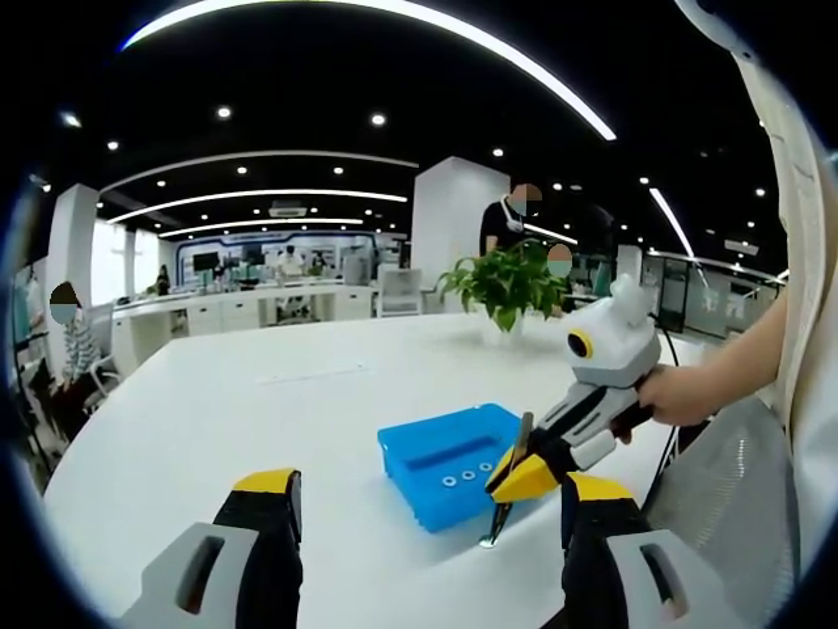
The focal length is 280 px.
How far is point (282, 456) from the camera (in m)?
0.292
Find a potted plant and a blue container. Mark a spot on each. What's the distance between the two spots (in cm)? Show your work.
Potted plant: at (511, 281), depth ≈ 70.1 cm
Blue container: at (440, 459), depth ≈ 31.6 cm
Difference in the image plane ≈ 36.3 cm
Depth difference = 70.1 - 31.6 = 38.5 cm
Total distance = sqrt(difference in the image plane^2 + depth difference^2) = sqrt(36.3^2 + 38.5^2) = 52.9 cm
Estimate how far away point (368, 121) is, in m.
2.266
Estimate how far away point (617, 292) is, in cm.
17.2
